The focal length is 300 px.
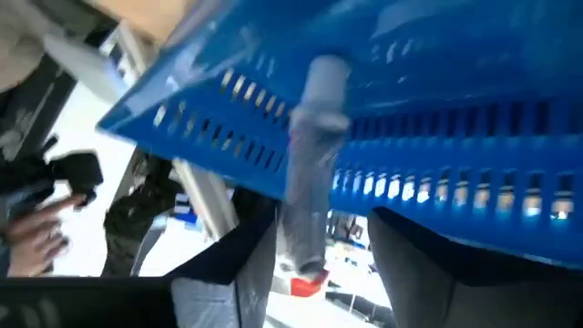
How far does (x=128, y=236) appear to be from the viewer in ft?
1.152

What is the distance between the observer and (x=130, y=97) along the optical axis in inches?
4.26

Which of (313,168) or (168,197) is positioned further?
(168,197)

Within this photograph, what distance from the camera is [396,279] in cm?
8.4

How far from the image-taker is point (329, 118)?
0.104 metres

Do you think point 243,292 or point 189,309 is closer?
point 189,309

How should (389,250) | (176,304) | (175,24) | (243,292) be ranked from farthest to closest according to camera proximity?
(175,24) > (389,250) > (243,292) > (176,304)

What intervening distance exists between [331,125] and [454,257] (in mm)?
57

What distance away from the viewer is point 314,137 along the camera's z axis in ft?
0.343

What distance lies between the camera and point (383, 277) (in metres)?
0.094

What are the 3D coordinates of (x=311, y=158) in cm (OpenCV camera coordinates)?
(0.7, -0.3, 10.5)

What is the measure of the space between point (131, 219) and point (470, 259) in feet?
1.219

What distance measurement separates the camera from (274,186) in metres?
0.189

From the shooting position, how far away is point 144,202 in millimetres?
361

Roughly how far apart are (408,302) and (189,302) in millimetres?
61

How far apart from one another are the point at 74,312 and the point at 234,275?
1.09 inches

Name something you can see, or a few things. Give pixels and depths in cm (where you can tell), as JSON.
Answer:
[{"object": "small tube", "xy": [310, 164], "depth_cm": 10.5}, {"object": "blue bin", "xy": [437, 137]}]

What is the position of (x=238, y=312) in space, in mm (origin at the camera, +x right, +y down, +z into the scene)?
(-11, 30, 61)
